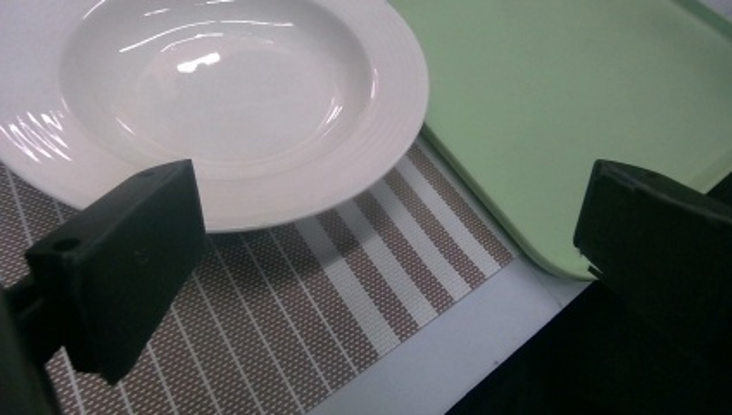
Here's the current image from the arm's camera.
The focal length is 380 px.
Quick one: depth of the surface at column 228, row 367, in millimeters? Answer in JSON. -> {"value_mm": 149}
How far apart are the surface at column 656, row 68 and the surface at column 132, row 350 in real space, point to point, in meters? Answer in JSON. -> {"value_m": 0.419}
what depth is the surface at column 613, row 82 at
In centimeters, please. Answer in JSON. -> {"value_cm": 29.9}
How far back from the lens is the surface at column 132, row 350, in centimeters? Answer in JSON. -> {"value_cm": 6.5}
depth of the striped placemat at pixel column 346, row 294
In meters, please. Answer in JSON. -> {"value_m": 0.173}
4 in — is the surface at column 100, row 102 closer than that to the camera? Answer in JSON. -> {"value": false}
